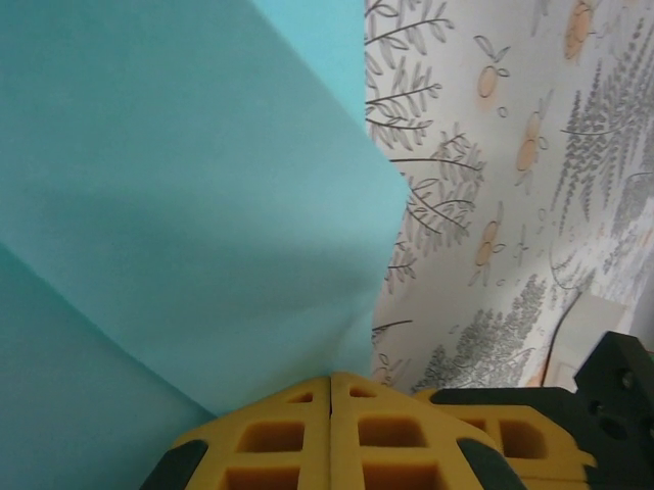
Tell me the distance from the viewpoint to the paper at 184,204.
The paper at 184,204 has a depth from the camera of 5.6 centimeters.
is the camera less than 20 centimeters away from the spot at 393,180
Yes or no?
yes
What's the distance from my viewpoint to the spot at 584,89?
Looking through the camera, the spot at 584,89 is about 15.6 centimeters away.
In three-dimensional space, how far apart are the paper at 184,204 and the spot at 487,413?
Going straight from the paper at 184,204 to the spot at 487,413 covers 9.4 centimeters.
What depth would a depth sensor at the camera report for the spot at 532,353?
The spot at 532,353 has a depth from the camera of 23.5 centimeters.
